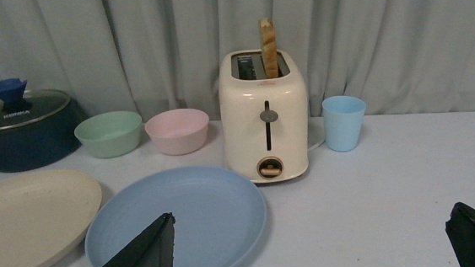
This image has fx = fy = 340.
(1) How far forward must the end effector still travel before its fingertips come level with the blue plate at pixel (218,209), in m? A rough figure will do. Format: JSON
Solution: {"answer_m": 0.30}
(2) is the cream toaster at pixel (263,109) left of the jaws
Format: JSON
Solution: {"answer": true}
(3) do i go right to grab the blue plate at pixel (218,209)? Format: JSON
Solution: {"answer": false}
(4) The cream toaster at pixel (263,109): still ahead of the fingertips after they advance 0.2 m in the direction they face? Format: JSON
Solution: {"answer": true}
